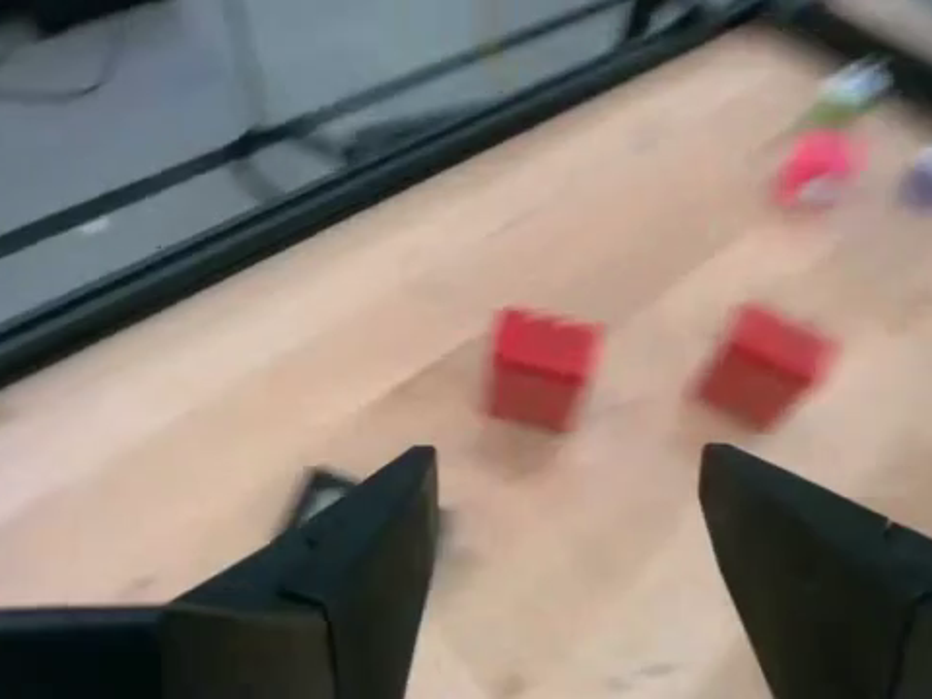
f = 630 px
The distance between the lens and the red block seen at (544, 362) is 26.5 centimetres.
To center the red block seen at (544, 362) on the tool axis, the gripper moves 0.5 centimetres to the right and 3.8 centimetres down.
